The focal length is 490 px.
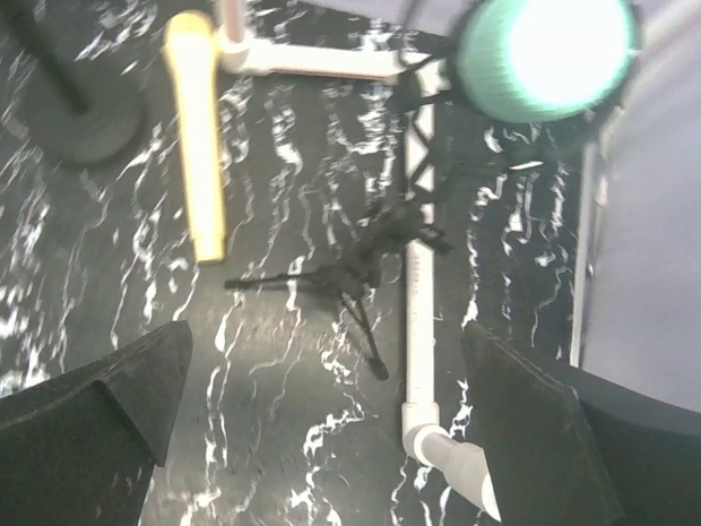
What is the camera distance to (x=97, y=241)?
0.438 m

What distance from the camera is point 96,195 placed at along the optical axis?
0.445 metres

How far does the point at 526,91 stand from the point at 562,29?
18mm

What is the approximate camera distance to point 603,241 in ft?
1.766

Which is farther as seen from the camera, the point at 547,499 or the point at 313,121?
the point at 313,121

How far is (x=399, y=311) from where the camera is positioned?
0.479 m

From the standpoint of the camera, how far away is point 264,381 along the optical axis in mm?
443

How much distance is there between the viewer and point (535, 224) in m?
0.525

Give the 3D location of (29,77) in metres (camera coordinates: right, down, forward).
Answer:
(-0.305, -0.177, 0.452)

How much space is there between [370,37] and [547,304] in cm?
33.8

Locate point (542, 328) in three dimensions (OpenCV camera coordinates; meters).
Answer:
(0.195, 0.067, 0.505)

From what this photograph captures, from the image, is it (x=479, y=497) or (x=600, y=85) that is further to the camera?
(x=479, y=497)

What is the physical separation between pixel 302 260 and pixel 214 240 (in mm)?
86

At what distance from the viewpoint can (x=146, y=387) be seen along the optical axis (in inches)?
4.39

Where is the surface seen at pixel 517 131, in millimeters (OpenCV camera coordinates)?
(181, -143, 540)

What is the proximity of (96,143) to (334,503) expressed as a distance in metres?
0.392

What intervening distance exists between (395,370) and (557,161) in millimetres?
293

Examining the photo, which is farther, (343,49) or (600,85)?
(343,49)

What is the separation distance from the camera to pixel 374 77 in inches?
19.94

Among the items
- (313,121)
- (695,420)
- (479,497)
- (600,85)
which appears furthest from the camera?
(313,121)

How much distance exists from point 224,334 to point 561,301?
1.122 feet

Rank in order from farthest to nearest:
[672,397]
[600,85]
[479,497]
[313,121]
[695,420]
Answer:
[313,121]
[672,397]
[479,497]
[600,85]
[695,420]

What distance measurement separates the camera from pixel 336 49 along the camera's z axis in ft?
1.700
